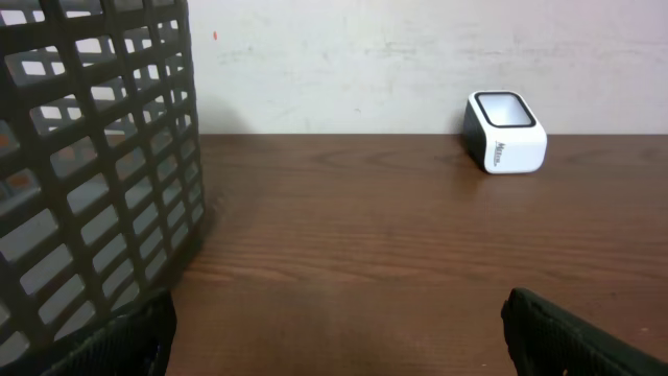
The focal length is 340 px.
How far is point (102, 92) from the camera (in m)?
0.208
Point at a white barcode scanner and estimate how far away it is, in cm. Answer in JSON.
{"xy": [504, 132], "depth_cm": 47.0}
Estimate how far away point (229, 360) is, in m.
0.261
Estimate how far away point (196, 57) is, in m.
0.569
